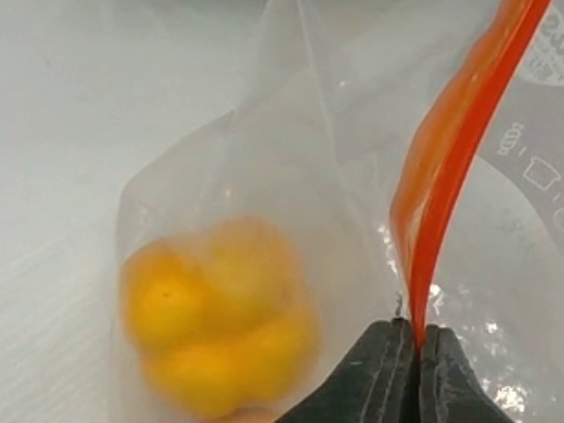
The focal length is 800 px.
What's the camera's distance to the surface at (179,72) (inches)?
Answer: approx. 16.5 inches
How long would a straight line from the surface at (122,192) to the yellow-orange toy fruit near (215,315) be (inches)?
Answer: approx. 3.9 inches
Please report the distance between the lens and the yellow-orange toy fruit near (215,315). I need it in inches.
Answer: approx. 12.2 inches
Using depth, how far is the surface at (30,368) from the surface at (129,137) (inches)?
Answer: approx. 4.6 inches
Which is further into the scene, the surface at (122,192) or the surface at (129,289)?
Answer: the surface at (122,192)
